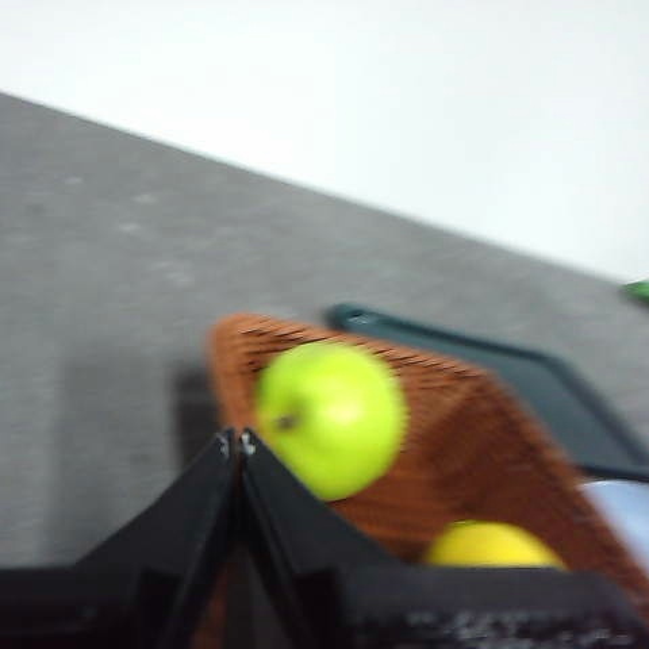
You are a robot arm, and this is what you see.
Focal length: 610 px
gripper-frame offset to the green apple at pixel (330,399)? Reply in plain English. Shift 4.0 centimetres right, 5.0 centimetres down and 12.0 centimetres forward.
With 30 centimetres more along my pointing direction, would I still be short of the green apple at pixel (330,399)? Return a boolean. false
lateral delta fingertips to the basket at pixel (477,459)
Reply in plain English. Looks like 13.8 centimetres right.
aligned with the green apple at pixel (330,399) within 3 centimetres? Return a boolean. false
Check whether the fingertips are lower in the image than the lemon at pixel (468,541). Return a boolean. False.
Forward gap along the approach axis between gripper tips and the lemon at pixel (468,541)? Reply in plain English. 8.9 centimetres along the approach axis.
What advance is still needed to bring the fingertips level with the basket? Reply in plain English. About 19.0 centimetres along the axis.
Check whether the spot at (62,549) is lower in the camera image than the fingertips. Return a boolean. True.
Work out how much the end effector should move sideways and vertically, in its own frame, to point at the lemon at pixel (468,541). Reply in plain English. Aligning the claw with the lemon at pixel (468,541) in gripper coordinates takes 9.4 centimetres right and 9.8 centimetres down.
